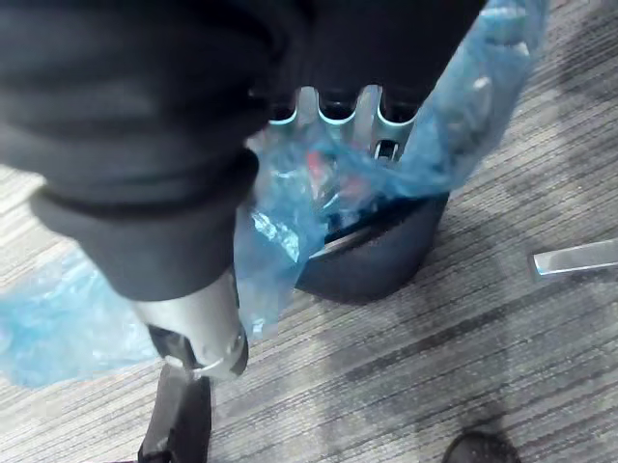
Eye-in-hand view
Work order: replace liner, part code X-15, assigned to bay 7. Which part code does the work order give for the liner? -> Part code X-15
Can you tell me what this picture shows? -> A close-up, slightly blurry view shows dark and silver machine parts with crinkled translucent blue plastic and a dark container above a grey striped floor.
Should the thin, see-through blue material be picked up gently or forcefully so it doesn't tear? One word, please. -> Gently
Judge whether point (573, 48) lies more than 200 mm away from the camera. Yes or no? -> Yes.
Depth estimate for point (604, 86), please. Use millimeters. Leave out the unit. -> 347
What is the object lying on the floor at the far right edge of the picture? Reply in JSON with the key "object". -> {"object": "flat, narrow, silvery strip"}
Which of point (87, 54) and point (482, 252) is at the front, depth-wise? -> point (87, 54)
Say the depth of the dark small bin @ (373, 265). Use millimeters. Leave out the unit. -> 232
